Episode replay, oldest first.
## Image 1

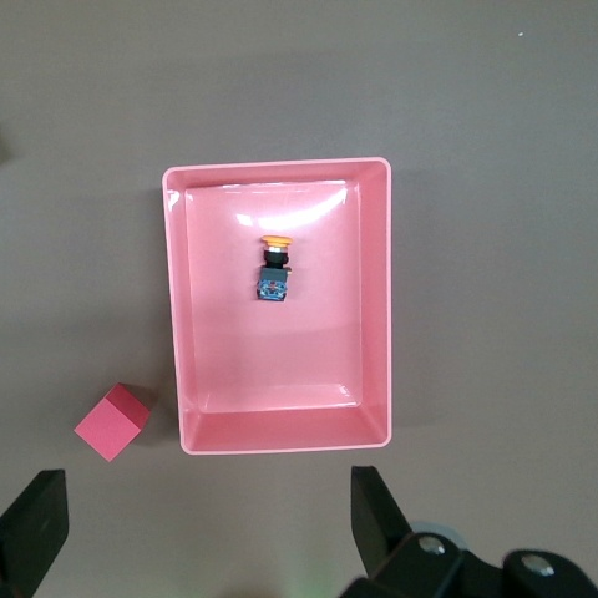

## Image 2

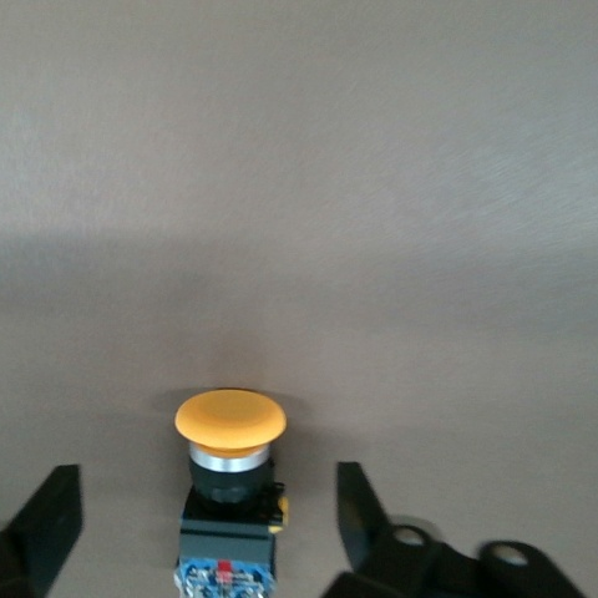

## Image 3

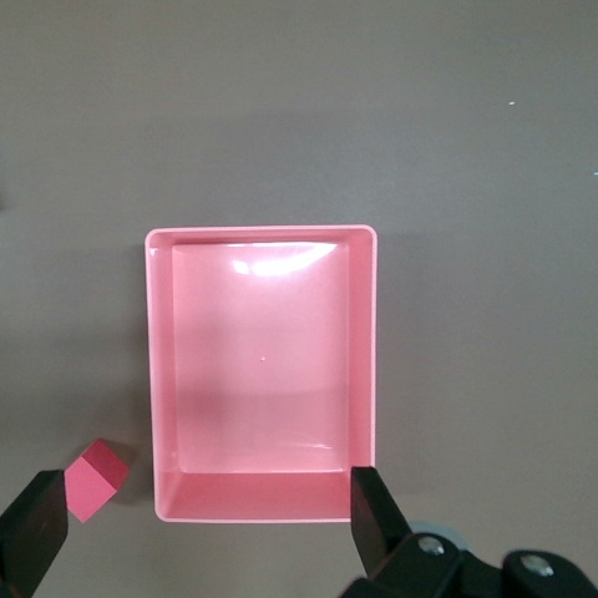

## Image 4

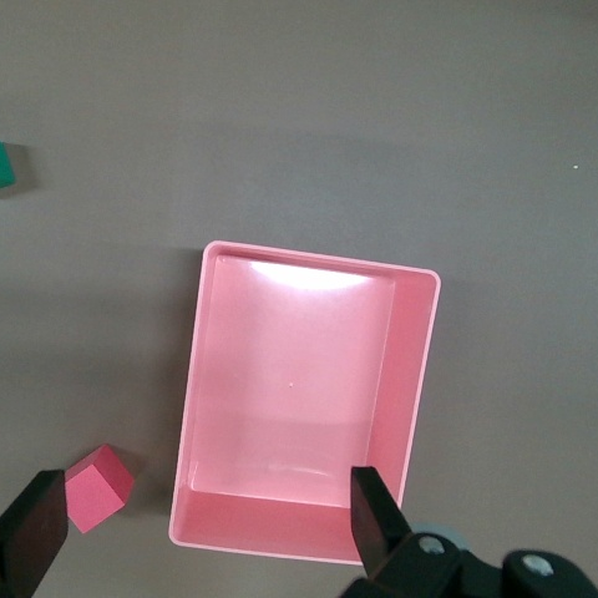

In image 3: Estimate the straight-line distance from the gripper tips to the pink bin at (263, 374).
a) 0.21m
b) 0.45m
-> b) 0.45m
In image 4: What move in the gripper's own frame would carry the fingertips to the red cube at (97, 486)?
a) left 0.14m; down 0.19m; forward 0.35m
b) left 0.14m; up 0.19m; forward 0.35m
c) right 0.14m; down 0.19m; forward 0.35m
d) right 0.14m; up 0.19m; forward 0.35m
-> a) left 0.14m; down 0.19m; forward 0.35m
